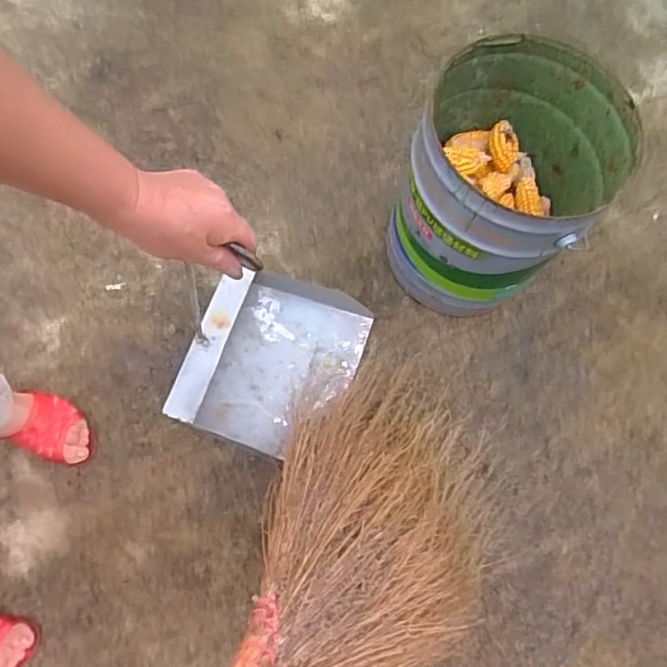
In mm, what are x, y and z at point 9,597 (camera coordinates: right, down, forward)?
(-482, 392, 811)

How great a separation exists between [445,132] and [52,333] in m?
0.739

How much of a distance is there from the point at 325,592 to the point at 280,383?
14.77 inches

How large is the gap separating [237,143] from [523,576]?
93.6 centimetres

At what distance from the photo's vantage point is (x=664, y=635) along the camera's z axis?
839 millimetres

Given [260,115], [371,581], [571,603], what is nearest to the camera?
[371,581]

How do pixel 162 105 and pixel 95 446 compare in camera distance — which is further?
pixel 162 105

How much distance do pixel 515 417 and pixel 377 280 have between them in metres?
0.341

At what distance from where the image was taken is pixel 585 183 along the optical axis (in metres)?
0.836

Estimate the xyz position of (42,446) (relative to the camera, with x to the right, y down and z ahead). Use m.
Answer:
(-0.451, 0.176, 0.845)

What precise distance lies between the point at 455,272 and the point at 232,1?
0.846 meters

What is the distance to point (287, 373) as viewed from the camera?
36.97 inches

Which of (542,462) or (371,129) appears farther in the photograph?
(371,129)

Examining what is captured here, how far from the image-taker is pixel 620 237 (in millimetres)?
1039

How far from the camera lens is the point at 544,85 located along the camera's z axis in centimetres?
79.9

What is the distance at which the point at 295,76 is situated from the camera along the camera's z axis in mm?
1140

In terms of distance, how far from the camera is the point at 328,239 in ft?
3.362

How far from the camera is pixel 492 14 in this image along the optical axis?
3.963 ft

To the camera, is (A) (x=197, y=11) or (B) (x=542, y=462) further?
(A) (x=197, y=11)

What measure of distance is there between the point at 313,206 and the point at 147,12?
59.4 centimetres

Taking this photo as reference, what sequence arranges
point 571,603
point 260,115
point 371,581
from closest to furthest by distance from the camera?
point 371,581, point 571,603, point 260,115

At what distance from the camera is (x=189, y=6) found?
116.0 cm

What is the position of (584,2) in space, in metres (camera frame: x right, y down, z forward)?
(0.560, -0.739, 1.218)
